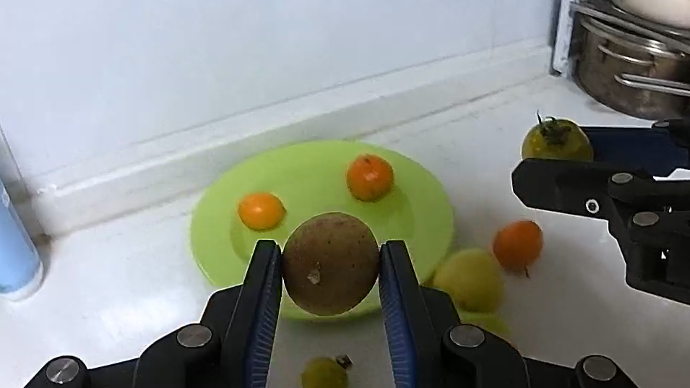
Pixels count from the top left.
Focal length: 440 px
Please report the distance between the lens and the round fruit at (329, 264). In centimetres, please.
About 10.6 cm.
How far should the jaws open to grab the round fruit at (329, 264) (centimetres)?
Around 2.5 cm across.
